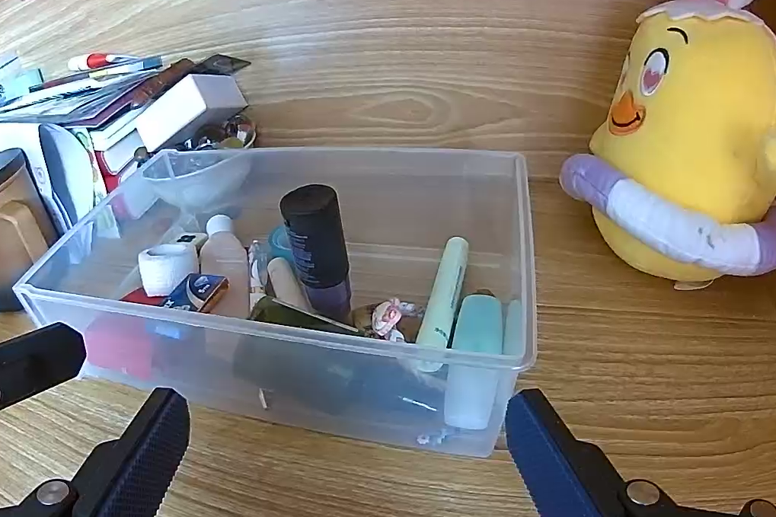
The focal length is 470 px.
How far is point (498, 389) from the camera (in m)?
0.157
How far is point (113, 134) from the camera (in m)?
0.351
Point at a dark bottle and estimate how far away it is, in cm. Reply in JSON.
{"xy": [308, 211], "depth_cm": 20.0}
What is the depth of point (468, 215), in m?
0.291
